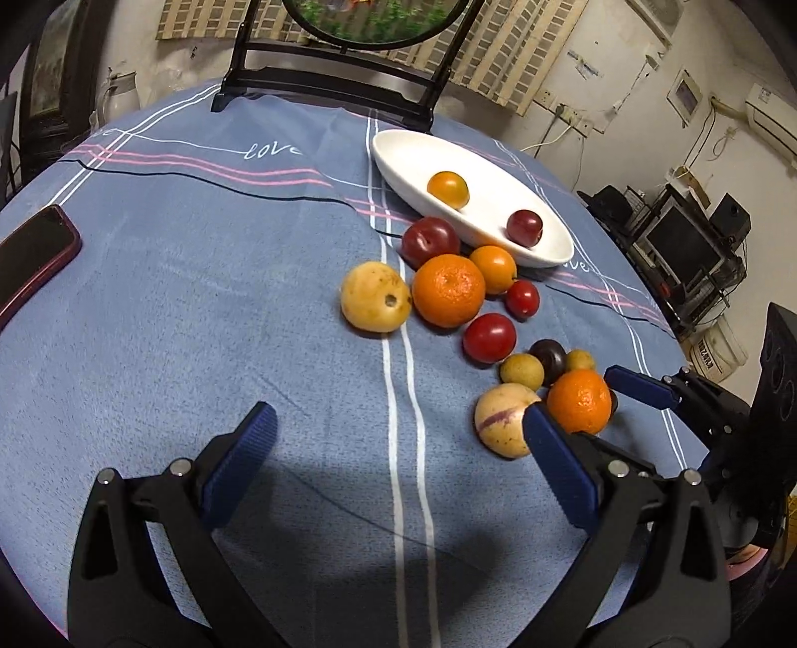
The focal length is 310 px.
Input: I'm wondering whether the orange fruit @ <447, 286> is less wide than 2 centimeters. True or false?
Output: false
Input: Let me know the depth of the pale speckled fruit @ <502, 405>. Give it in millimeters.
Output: Around 138 millimeters.
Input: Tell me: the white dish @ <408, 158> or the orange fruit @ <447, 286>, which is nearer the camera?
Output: It looks like the orange fruit is nearer.
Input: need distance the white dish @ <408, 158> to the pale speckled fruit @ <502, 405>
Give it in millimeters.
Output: My estimate is 311 millimeters.
